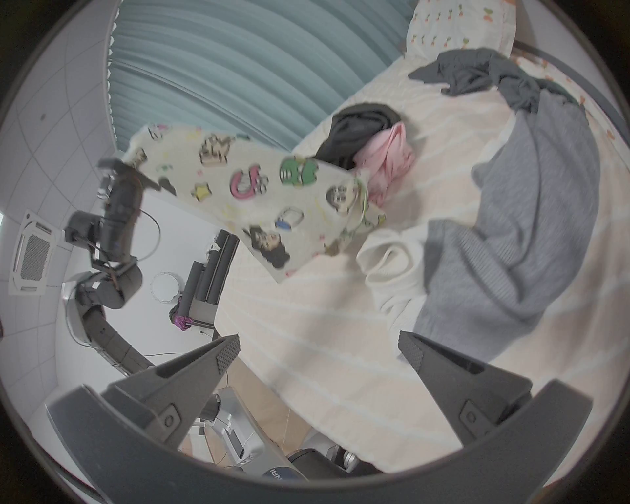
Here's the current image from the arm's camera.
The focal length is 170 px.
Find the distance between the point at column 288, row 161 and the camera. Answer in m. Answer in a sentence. The camera is 0.19m from the point at column 288, row 161.
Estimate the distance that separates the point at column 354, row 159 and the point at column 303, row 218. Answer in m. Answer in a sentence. The distance is about 0.23m.
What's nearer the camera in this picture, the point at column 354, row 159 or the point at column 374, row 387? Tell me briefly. Should be the point at column 374, row 387.
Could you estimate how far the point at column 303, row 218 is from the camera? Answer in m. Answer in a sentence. The point at column 303, row 218 sits about 0.20m away.
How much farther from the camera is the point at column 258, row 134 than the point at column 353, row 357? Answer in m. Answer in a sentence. My estimate is 1.17m.
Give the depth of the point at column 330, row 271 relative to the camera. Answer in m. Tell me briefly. Roughly 0.38m.
